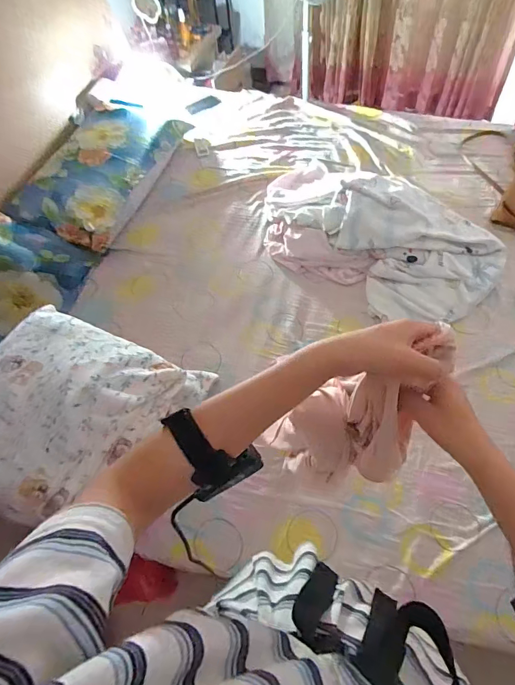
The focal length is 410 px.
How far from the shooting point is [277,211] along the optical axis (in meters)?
1.36

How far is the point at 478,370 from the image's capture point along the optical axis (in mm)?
1050

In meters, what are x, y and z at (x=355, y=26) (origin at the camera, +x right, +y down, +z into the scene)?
(0.561, -1.797, 2.189)

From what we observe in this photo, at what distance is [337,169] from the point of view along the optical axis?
1593 millimetres

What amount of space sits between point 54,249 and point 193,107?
951 millimetres

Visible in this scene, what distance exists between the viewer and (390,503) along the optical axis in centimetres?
91.7

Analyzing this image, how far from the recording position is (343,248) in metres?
1.22

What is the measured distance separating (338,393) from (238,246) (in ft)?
3.22

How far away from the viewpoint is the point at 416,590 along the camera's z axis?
84.6cm

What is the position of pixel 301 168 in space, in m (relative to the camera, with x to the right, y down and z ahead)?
(0.181, -0.685, 1.551)

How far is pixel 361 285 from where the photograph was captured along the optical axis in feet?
4.10

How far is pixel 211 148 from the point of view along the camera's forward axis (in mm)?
1640

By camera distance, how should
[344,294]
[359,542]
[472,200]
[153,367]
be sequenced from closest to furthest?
1. [359,542]
2. [153,367]
3. [344,294]
4. [472,200]

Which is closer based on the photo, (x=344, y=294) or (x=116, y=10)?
(x=344, y=294)

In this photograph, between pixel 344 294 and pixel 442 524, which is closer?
pixel 442 524

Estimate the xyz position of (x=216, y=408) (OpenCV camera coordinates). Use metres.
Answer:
(-0.033, 0.057, 0.360)

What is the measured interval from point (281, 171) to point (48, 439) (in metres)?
1.23

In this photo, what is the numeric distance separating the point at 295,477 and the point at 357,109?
167.1 centimetres

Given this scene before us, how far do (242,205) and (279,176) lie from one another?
0.675ft

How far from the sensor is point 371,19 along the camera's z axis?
2163 mm

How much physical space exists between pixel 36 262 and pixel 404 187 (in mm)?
1143

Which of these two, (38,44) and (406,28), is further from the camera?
(406,28)

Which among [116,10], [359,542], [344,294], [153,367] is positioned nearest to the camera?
[359,542]
